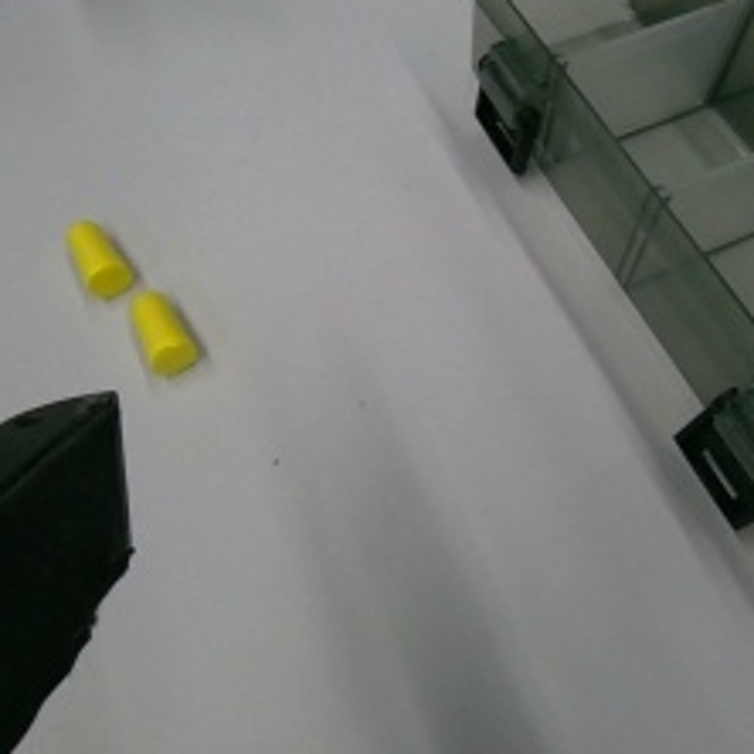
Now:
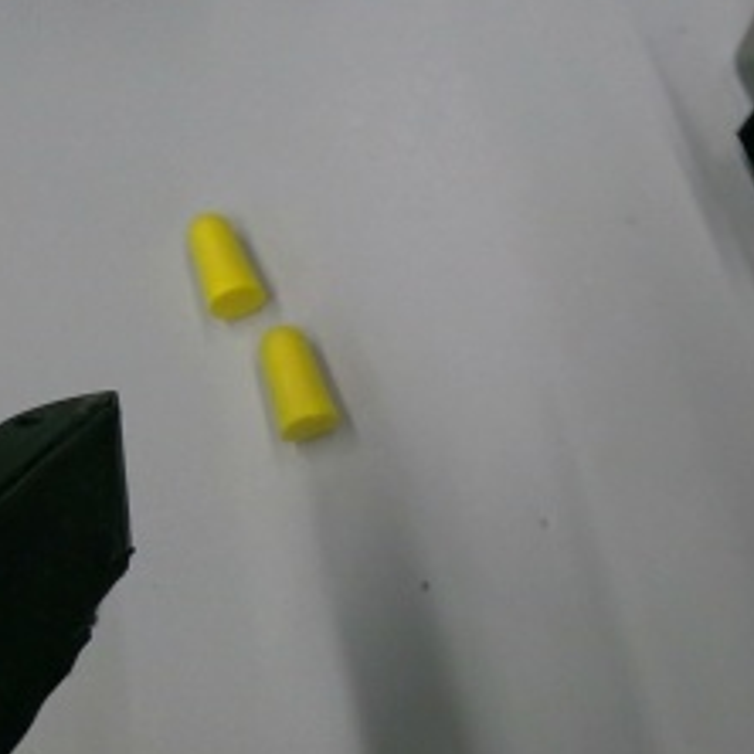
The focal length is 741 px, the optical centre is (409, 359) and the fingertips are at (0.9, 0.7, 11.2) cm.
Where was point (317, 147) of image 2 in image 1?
[164, 164]
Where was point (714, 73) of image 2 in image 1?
[459, 79]
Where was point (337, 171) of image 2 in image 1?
[181, 179]
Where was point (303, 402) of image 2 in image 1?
[165, 339]
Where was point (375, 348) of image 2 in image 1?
[222, 300]
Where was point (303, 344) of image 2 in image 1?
[164, 302]
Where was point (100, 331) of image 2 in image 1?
[3, 322]
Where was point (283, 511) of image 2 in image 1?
[160, 427]
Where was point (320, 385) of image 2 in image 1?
[180, 329]
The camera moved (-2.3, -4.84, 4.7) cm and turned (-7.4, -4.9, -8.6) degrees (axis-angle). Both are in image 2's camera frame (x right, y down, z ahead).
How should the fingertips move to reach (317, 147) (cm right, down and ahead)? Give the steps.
In image 1: (164, 164)
Lens distortion: small
Without the rotation = (164, 164) rotated by (7.4, 4.9, 8.6) degrees = (262, 32)
Disparity in y = 32 - 147 = -115 px
Pixels from centre = 32 - 359 = -327 px
Depth = (focal length × move down - pixels from centre × move ahead) / disparity = (741 × (-4.84) - (-327) × 4.7) / (-115) = (-3586.44 - (-1536.9)) / (-115) = -2049.54 / (-115) = 17.8 cm
Right of the camera = (x - centre x) × depth / focal length = (317 - 409) × 17.8 / 741 = -2.2 cm
Down from the camera = (y - centre y) × depth / focal length = (147 - 359) × 17.8 / 741 = -5.1 cm
From the fingertips = (right, down, depth) - fingertips = (-2.2, -5.1, 17.8) - (0.9, 0.7, 11.2) = (-3.1, -5.8, 6.6) cm
Between the fingers? no
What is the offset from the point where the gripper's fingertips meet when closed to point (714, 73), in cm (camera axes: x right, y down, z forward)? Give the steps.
In image 1: (459, 79)
Lens distortion: small
Without the rotation = (459, 79) rotated by (7.4, 4.9, 8.6) degrees = (580, -24)
Disparity in x = 580 - 714 = -134 px
Pixels from centre = 580 - 409 = 171 px
Depth = (focal length × move right - pixels from centre × move ahead) / disparity = (741 × (-2.3) - 171 × 4.7) / (-134) = (-1704.3 - 803.7) / (-134) = -2508 / (-134) = 18.7 cm
Right of the camera = (x - centre x) × depth / focal length = (714 - 409) × 18.7 / 741 = 7.7 cm
Down from the camera = (y - centre y) × depth / focal length = (73 - 359) × 18.7 / 741 = -7.2 cm
From the fingertips = (right, down, depth) - fingertips = (7.7, -7.2, 18.7) - (0.9, 0.7, 11.2) = (6.8, -7.9, 7.5) cm
Between the fingers? no
